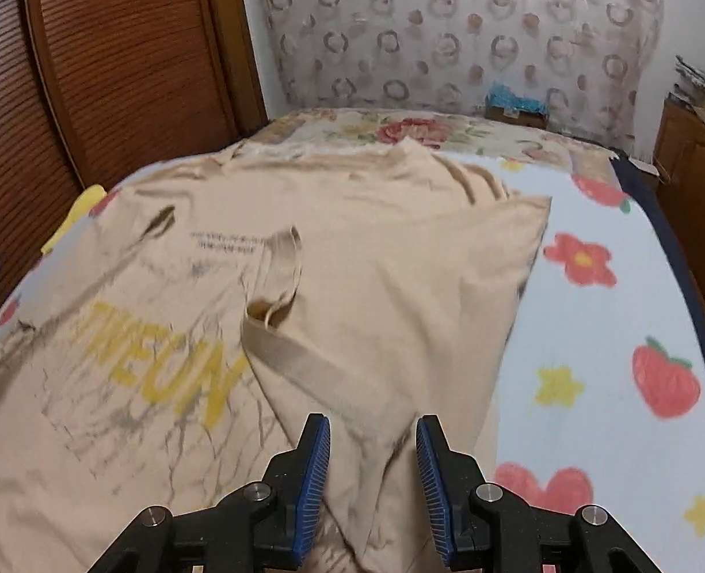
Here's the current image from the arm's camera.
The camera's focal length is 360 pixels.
What's the additional depth of the spot at pixel (524, 129) compared with the spot at pixel (432, 331)?
The gap is 0.952m.
Is the distance from the camera to the spot at pixel (319, 79) greater than the distance to the spot at pixel (650, 140)? True or false?
true
Is the spot at pixel (372, 316) at less than 0.3m from the camera? True or false?
true
